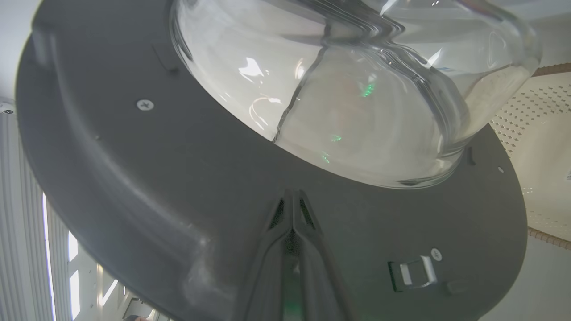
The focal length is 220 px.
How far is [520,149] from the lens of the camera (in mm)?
373
